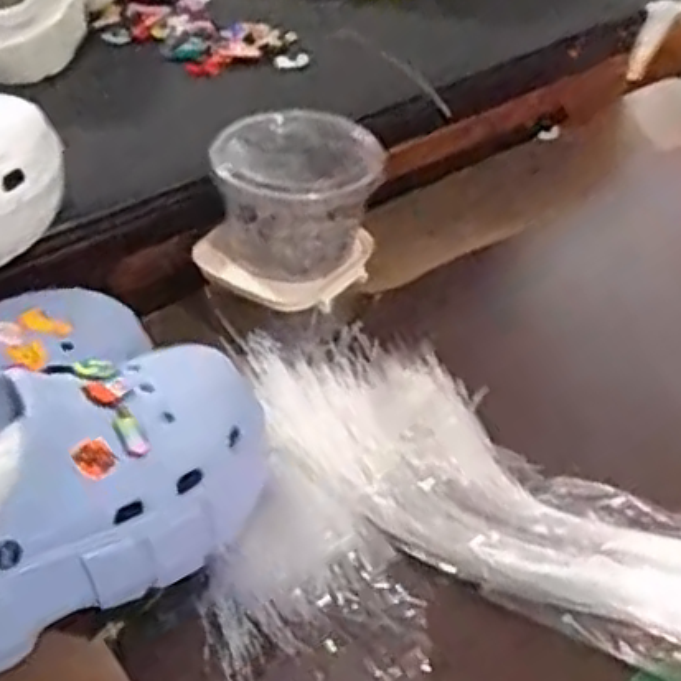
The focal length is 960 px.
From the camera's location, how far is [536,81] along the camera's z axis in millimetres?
946

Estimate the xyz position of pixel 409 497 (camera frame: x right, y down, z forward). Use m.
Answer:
(0.038, 0.090, 0.545)

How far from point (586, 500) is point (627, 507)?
2.2cm

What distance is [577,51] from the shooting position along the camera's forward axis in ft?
3.17

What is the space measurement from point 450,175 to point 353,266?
10.97 inches

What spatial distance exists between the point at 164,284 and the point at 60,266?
0.09 meters

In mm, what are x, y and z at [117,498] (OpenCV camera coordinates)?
(-118, 84, 492)

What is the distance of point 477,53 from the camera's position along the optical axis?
971mm

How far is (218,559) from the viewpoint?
21.34 inches

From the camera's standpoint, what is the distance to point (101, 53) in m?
0.84

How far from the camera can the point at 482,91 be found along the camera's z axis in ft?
2.96

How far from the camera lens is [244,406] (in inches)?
21.36

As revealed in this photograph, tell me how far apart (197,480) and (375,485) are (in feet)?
0.34

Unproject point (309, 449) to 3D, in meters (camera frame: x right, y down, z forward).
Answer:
(-0.021, 0.070, 0.602)

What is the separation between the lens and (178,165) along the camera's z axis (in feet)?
2.40

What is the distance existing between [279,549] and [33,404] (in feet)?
0.53

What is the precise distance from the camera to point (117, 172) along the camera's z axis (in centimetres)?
71.2
